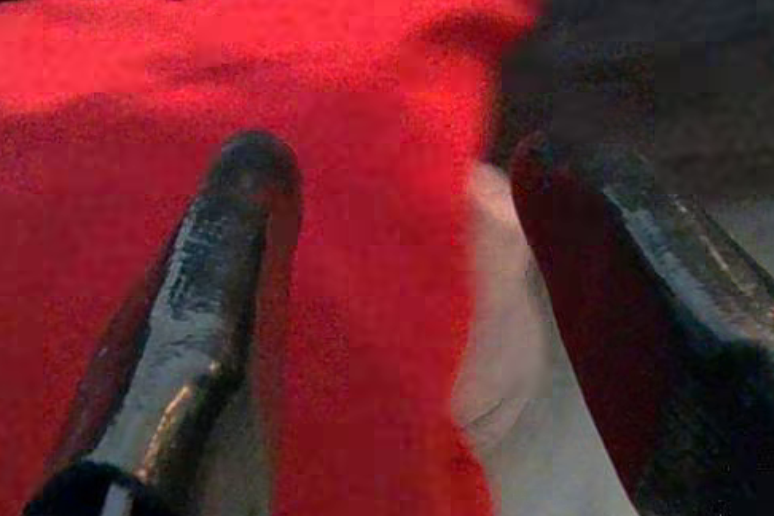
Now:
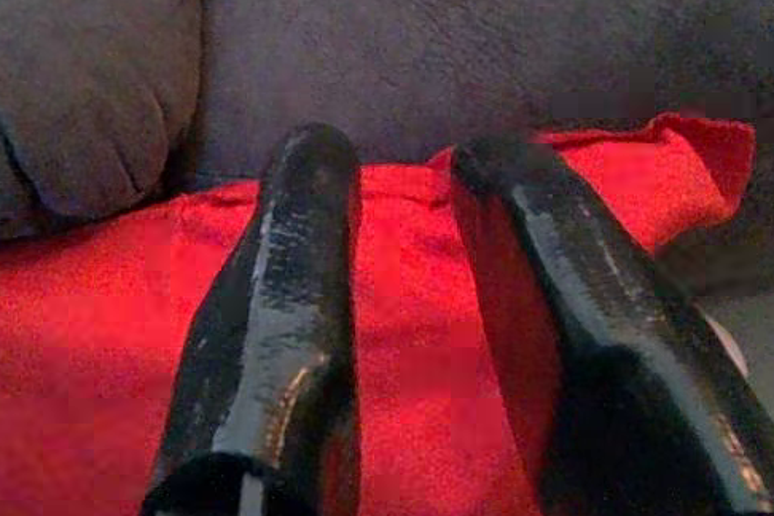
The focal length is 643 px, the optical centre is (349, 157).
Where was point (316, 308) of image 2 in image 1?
on the gripper
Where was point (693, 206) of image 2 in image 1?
[457, 10]
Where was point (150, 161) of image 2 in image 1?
out of view
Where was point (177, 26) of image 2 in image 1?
out of view
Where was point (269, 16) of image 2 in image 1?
out of view
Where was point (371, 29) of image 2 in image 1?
out of view
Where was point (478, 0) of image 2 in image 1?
out of view
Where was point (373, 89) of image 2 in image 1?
out of view
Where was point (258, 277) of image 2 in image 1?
on the gripper
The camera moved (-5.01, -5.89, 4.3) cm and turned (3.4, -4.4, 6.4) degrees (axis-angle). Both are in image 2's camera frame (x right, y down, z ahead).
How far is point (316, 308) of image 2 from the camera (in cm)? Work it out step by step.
In image 1: it moves with the camera, so can't triangulate
Estimated depth ≈ 6.0 cm
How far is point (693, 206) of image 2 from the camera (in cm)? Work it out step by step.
In image 1: (457, 10)
Lens distortion: small
With the camera's turn undone = (457, 10) rotated by (-3.4, 4.4, -6.4) degrees = (492, 34)
Shift in x = 492 − 693 = -201 px
Pixels from centre = 492 − 349 = 143 px
Depth = (focal length × move right − pixels from centre × move ahead) / shift = (643 × (-5.01) − 143 × 4.3) / (-201) = (-3221.43 − 614.9) / (-201) = -3836.33 / (-201) = 19.1 cm
